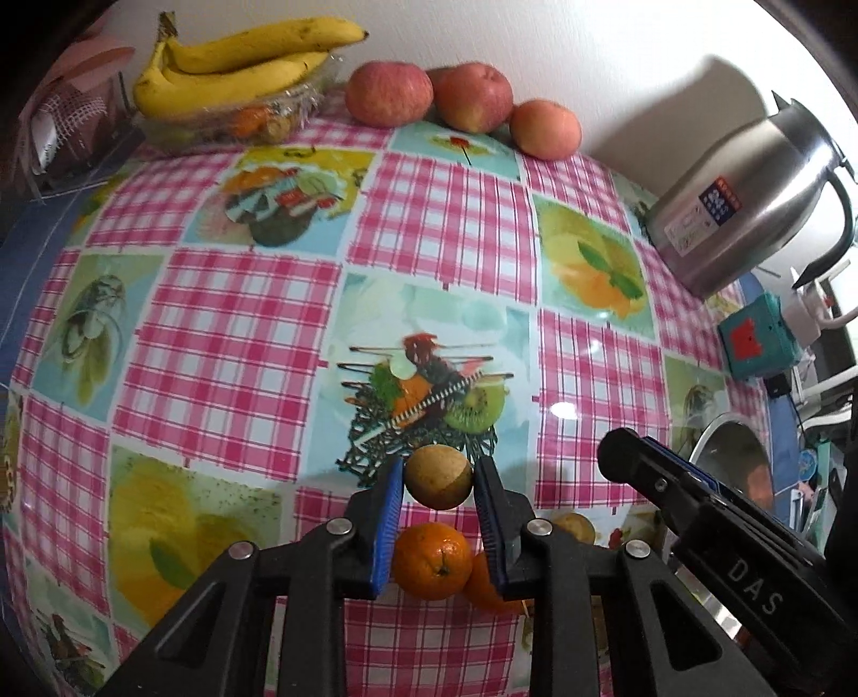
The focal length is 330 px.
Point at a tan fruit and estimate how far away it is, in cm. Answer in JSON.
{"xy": [438, 476], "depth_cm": 11.1}
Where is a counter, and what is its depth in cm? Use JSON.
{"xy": [429, 215], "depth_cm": 20.5}
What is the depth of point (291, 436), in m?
0.148
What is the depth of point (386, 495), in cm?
9.1
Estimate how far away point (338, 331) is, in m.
0.169
